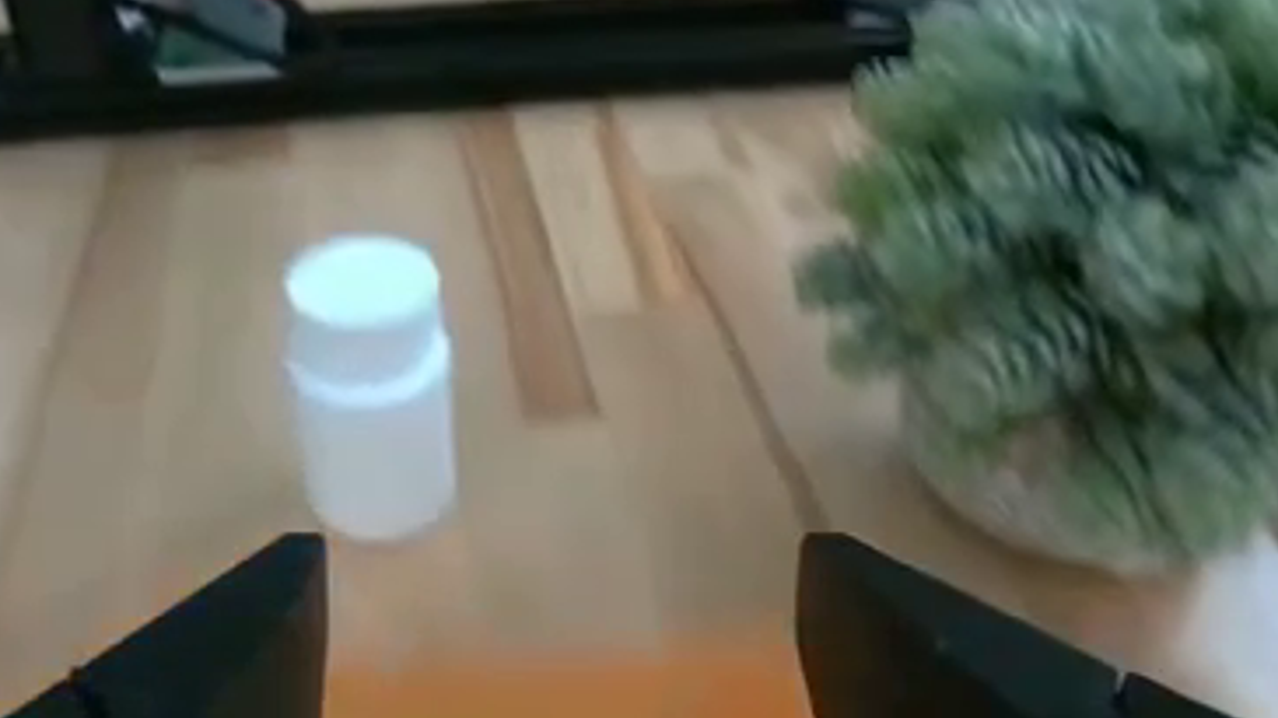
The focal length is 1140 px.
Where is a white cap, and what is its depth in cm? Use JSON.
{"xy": [365, 278], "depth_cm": 26.8}
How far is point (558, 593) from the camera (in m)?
0.286
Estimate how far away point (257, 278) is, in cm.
39.6
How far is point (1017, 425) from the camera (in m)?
0.239
